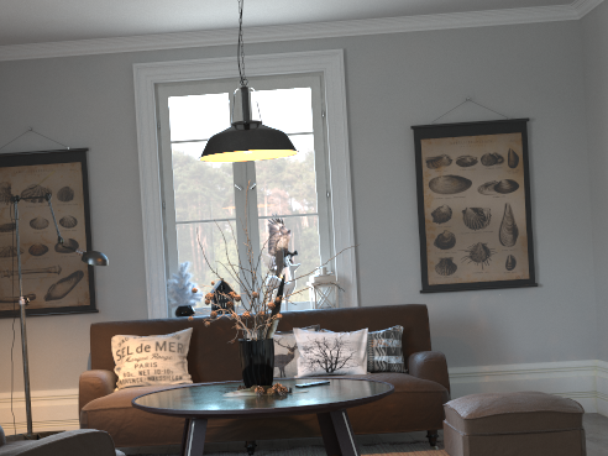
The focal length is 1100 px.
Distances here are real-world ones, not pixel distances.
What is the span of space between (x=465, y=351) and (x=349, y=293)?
0.88 metres

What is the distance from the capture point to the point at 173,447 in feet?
22.5

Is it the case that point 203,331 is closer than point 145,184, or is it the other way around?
point 203,331

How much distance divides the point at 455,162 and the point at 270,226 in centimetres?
132

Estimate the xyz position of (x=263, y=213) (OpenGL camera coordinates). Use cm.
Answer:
(-28, 10, -759)

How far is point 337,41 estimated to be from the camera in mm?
7615

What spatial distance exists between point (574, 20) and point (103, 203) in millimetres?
3415

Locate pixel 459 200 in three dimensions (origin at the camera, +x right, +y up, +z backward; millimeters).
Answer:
(1037, 178, -7572)

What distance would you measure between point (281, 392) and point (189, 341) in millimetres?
1657

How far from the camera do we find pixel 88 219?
7444mm

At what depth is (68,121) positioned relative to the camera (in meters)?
7.50

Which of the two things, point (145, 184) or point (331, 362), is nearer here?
point (331, 362)

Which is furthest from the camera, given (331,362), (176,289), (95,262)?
(176,289)

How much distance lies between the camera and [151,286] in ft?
24.5

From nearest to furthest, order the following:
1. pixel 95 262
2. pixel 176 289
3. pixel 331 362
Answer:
pixel 95 262, pixel 331 362, pixel 176 289

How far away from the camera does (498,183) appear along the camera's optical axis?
7.59 metres

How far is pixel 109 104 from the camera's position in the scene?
24.7 ft

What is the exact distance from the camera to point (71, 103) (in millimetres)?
7509

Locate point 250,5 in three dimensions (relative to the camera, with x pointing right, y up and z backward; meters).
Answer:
(-0.34, 1.38, -6.89)

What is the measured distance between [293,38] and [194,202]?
51.0 inches

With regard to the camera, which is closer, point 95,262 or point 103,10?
point 95,262

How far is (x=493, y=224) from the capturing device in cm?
758

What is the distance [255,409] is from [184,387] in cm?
118
